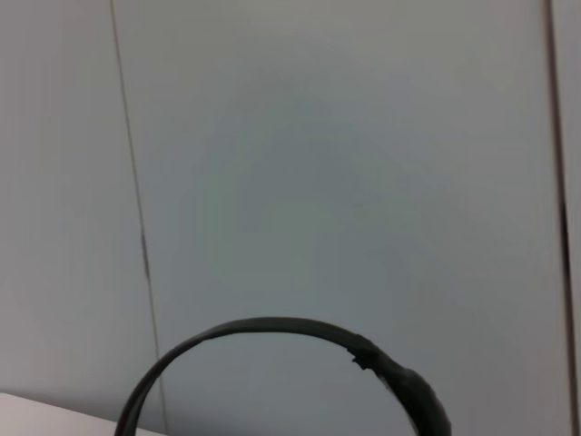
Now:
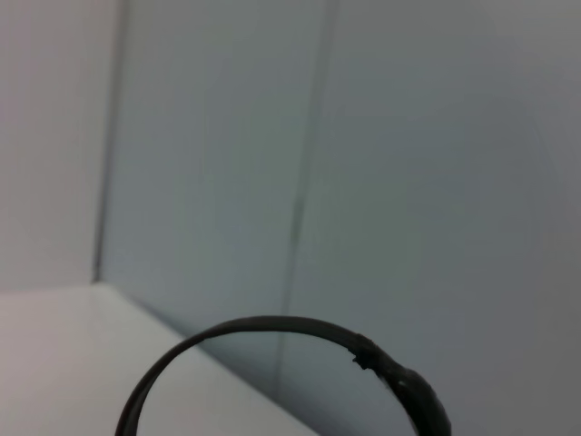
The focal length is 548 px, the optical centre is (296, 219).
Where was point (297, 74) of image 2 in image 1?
[119, 111]
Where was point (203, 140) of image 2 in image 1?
[38, 197]
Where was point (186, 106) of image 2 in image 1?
[13, 168]
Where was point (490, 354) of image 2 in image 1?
[344, 316]
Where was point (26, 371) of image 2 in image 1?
out of view
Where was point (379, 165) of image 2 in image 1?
[214, 177]
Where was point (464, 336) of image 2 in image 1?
[320, 308]
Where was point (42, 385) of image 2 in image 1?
out of view
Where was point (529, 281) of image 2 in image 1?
[357, 241]
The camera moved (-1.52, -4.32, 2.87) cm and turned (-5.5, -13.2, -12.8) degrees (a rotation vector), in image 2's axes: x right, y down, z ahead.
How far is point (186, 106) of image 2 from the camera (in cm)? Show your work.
Same point in image 1: (13, 168)
Lens distortion: small
Corrected for the turn = (13, 168) rotated by (5.5, 13.2, 12.8) degrees = (176, 77)
Shift in y = 77 - 106 = -29 px
Pixels from centre = 77 - 219 = -142 px
Depth = (focal length * move down - pixels from centre * move ahead) / shift = (548 * (-4.32) - (-142) * 2.87) / (-29) = (-2367.36 - (-407.54)) / (-29) = -1959.82 / (-29) = 67.6 cm
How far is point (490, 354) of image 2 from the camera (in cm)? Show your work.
Same point in image 1: (344, 316)
Lens distortion: small
Corrected for the turn = (344, 316) rotated by (5.5, 13.2, 12.8) degrees = (456, 289)
Shift in y = 289 - 354 = -65 px
Pixels from centre = 289 - 219 = 70 px
Depth = (focal length * move down - pixels from centre * move ahead) / shift = (548 * (-4.32) - 70 * 2.87) / (-65) = (-2367.36 - 200.9) / (-65) = -2568.26 / (-65) = 39.5 cm
